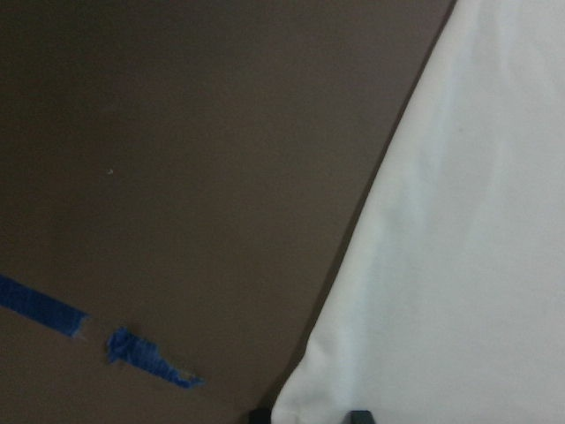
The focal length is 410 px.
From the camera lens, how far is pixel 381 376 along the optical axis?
15.5 cm

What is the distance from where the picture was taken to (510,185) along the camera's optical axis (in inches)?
6.34

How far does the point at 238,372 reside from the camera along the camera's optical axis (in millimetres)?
152

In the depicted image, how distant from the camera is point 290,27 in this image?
0.161m

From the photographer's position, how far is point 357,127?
0.160 meters

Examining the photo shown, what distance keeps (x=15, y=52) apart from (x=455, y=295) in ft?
0.634

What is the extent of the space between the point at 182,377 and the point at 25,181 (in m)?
0.094

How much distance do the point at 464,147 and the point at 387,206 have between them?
0.128 feet

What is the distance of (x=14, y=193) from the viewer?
15.4cm

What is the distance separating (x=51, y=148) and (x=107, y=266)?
0.162ft

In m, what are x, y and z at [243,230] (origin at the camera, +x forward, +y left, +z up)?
(0.156, 0.015, -0.006)

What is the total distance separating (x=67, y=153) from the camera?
0.510ft

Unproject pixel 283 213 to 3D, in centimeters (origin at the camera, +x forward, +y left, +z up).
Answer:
(15.7, 0.0, 0.0)

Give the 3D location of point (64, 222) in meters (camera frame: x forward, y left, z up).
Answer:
(0.154, 0.082, -0.003)

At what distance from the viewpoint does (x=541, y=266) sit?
159 mm

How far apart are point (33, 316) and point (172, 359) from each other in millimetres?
54

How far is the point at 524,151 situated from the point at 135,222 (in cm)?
15.4

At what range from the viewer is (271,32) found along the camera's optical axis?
0.161m
